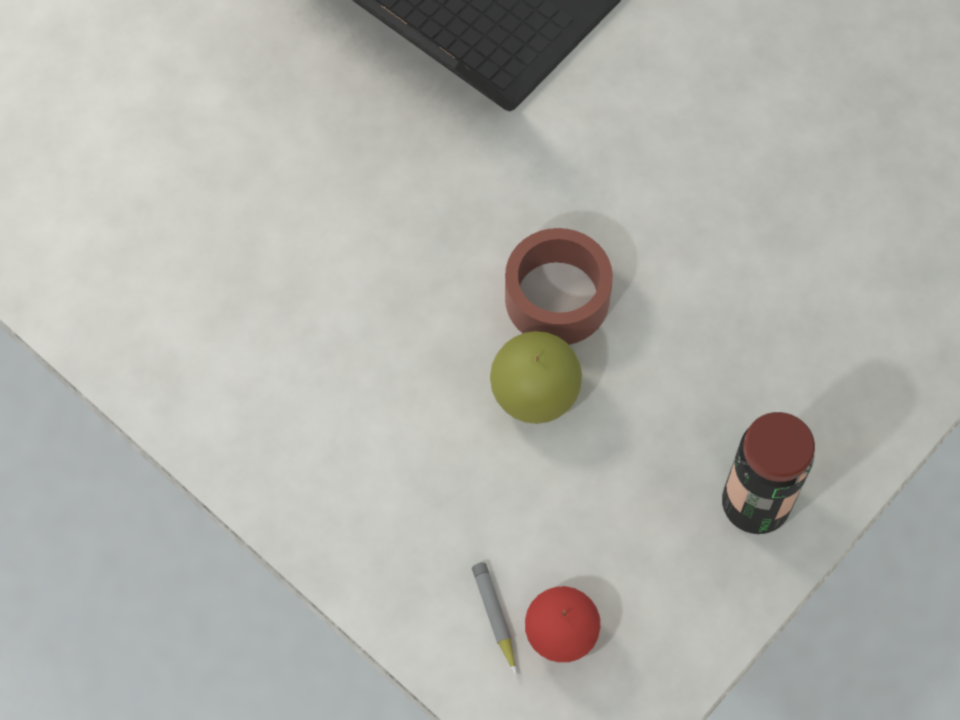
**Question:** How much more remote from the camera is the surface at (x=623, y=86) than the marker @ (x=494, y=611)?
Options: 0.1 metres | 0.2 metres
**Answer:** 0.2 metres

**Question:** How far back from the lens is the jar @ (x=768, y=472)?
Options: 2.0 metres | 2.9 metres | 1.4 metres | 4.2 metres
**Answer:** 1.4 metres

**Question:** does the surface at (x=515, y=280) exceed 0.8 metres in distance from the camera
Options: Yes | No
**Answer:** Yes

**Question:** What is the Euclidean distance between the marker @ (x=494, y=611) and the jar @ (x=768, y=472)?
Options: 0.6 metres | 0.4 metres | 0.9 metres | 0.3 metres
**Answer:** 0.3 metres

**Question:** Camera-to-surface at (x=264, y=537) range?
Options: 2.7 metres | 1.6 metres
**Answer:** 1.6 metres

